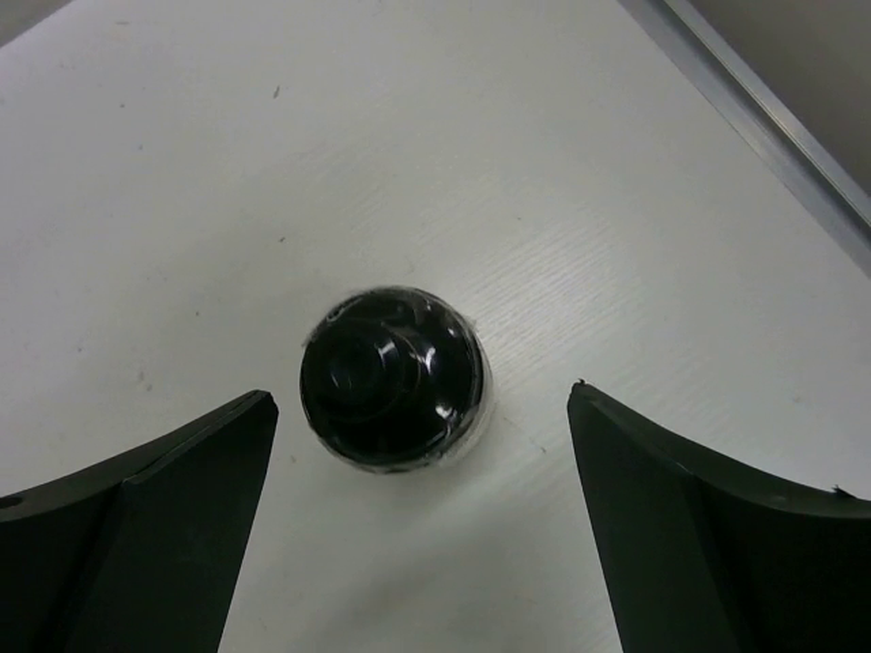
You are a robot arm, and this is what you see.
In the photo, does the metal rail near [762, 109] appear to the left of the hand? no
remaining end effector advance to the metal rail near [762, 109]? 194 mm
